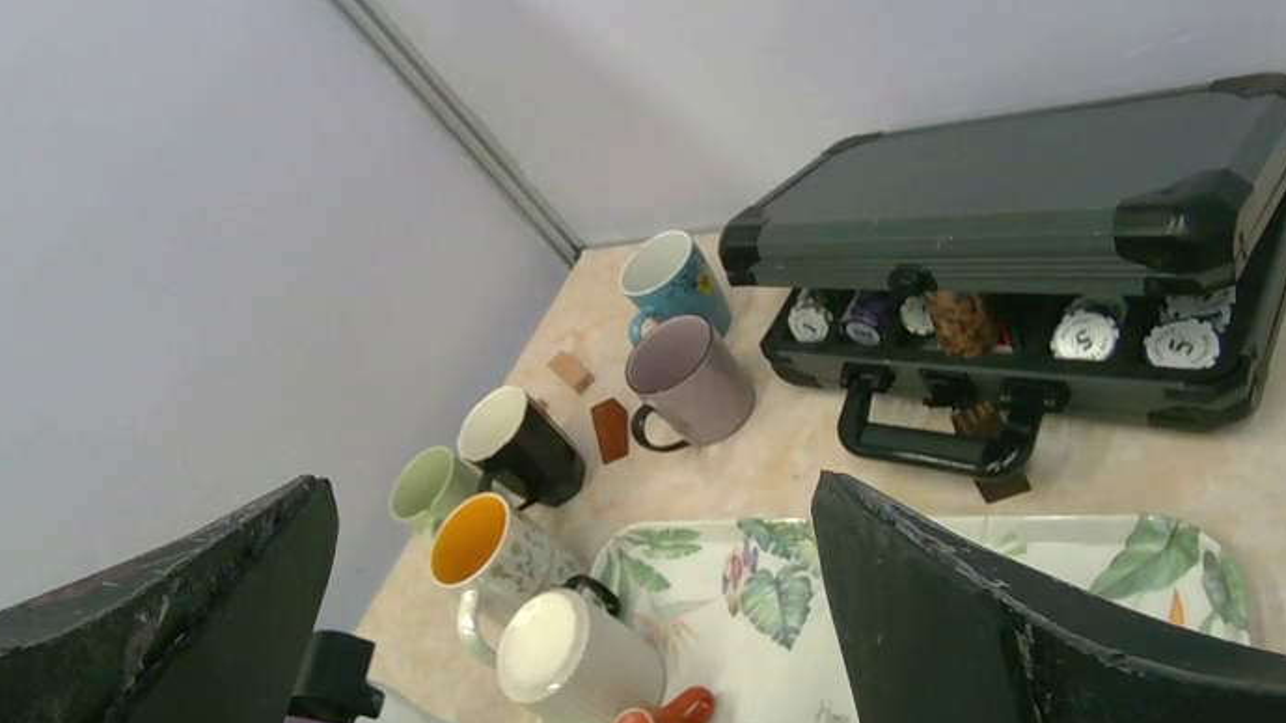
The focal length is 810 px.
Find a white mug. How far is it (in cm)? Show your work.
Pixel: (580, 668)
Endpoints: (546, 720), (614, 617)
Span in pixels = √((614 − 546)² + (720 − 617)²) = 123 px
Real span ≈ 8.2 cm
Depth = focal length × real span ÷ span in pixels = 810 × 8.2 ÷ 123 = 54.0 cm
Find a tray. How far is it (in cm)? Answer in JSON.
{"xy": [718, 586], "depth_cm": 62.2}
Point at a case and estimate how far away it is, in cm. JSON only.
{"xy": [1145, 213], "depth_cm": 41.2}
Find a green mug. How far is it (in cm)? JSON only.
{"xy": [438, 481], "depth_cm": 83.2}
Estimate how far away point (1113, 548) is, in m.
0.472
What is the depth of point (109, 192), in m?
0.762
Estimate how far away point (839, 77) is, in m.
0.723
